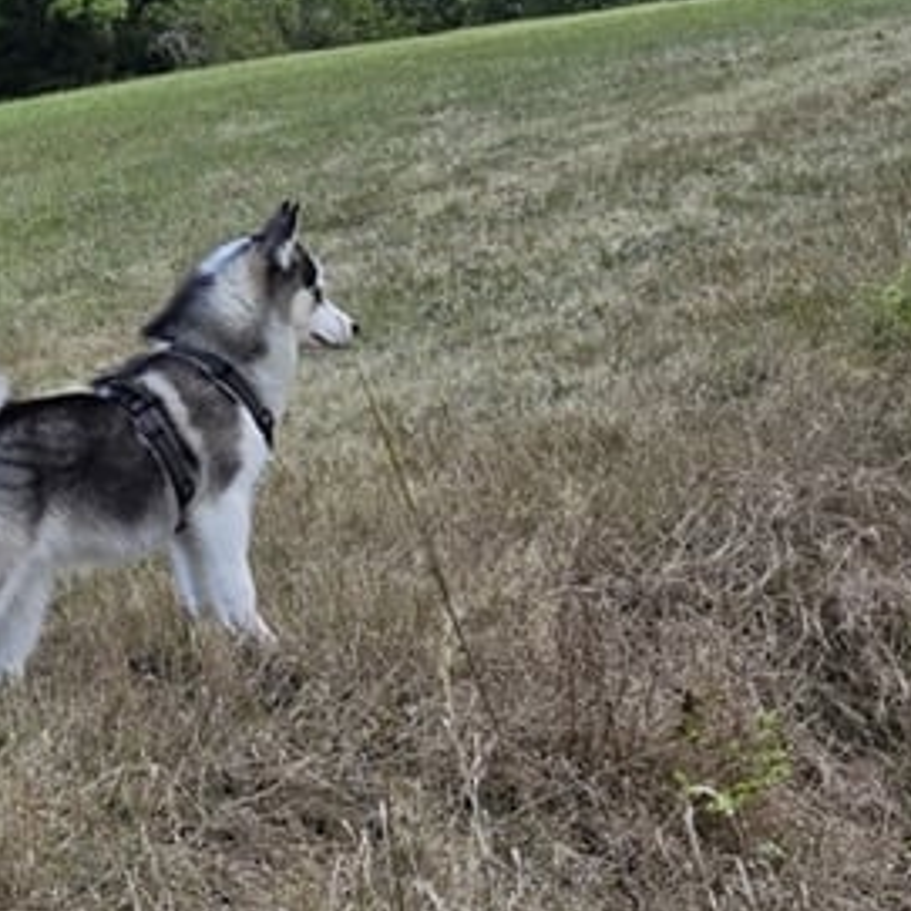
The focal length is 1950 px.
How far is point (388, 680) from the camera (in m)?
3.259
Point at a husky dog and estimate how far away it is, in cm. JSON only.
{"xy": [95, 462], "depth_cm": 340.8}
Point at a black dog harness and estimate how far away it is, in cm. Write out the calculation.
Position in the image: (166, 431)
Opposite edges: (132, 425), (260, 401)
Apparent span = √((260 - 132)² + (425 - 401)²) = 130 px
True span ≈ 23.0 cm
Distance = focal length · true span / apparent span = 1950 · 23.0 / 130 = 345.0 cm
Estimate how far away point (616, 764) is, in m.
3.040
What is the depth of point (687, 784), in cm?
298.5
